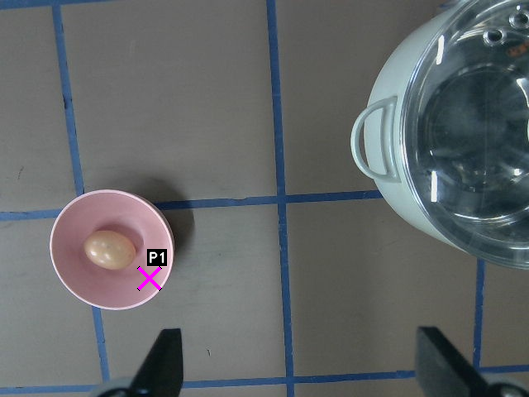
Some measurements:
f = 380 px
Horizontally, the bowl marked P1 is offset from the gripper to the left.
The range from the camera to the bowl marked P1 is 44.9 centimeters.
